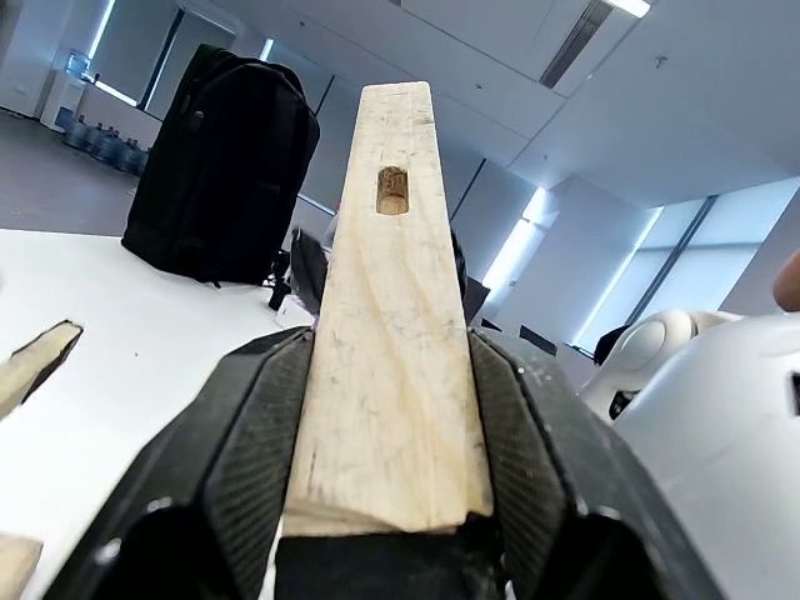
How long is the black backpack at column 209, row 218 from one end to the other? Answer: I'd guess 40.2 centimetres.
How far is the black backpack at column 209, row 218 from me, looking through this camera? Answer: 69.2 centimetres, roughly.
